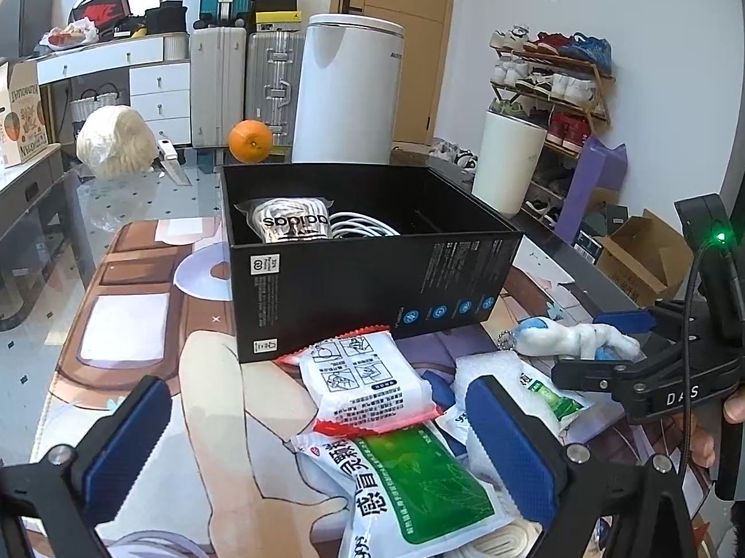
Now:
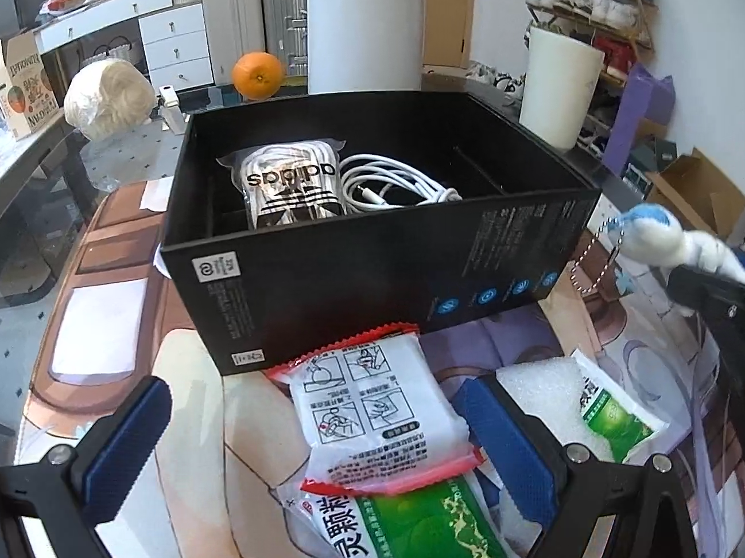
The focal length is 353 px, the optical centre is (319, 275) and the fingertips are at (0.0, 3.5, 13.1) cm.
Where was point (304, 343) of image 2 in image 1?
[306, 339]
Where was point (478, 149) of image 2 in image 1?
[434, 211]
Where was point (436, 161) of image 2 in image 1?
[401, 221]
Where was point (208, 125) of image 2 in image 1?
[232, 176]
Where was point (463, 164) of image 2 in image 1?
[422, 223]
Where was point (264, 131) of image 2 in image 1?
[271, 187]
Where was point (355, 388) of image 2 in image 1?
[349, 360]
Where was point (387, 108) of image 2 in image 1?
[365, 178]
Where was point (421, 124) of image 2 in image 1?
[390, 192]
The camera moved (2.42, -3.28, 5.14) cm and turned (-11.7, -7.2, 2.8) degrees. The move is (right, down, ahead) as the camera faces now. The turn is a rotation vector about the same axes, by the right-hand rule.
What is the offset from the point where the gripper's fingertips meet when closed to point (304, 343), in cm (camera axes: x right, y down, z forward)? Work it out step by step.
Match in image 1: (306, 339)
Lens distortion: small
Without the rotation = (306, 339) rotated by (11.7, 7.2, -2.8) degrees = (352, 266)
Shift in y = 266 - 343 = -77 px
Pixels from centre = 266 - 275 = -9 px
Depth = (focal length · move down - pixels from centre · move ahead) / shift = (353 · (-3.28) - (-9) · 5.14) / (-77) = (-1157.84 - (-46.26)) / (-77) = -1111.58 / (-77) = 14.4 cm
Right of the camera = (x - centre x) · depth / focal length = (304 - 319) · 14.4 / 353 = -0.6 cm
Down from the camera = (y - centre y) · depth / focal length = (343 - 275) · 14.4 / 353 = 2.8 cm
Offset = (right, down, depth) - fingertips = (-0.6, 2.8, 14.4) - (0.0, 3.5, 13.1) = (-0.6, -0.7, 1.3) cm
Would the fingertips close on that exact spot? maybe
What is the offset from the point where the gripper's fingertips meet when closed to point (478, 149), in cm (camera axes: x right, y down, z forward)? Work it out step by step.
Match in image 1: (434, 211)
Lens distortion: too large to triangulate
Depth by eye ≈ 19.7 cm
Right of the camera ≈ 10.1 cm
Down from the camera ≈ -8.0 cm
Offset = (right, down, depth) - fingertips = (10.1, -8.0, 19.7) - (0.0, 3.5, 13.1) = (10.1, -11.5, 6.6) cm
Would the fingertips close on that exact spot? no
